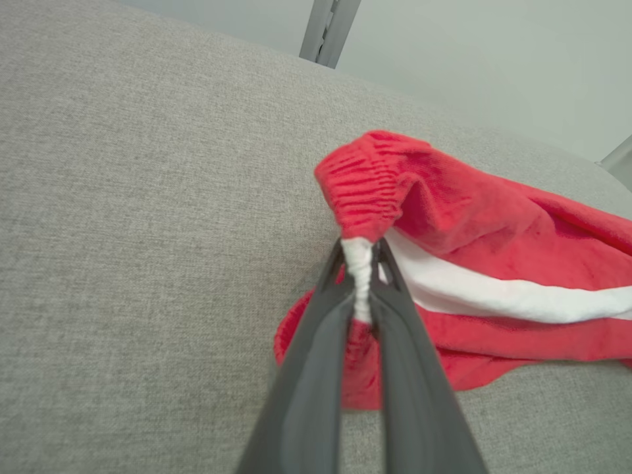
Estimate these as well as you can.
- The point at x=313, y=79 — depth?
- 30.2 cm
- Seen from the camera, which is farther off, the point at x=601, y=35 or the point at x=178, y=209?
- the point at x=601, y=35
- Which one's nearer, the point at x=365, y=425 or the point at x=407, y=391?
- the point at x=407, y=391
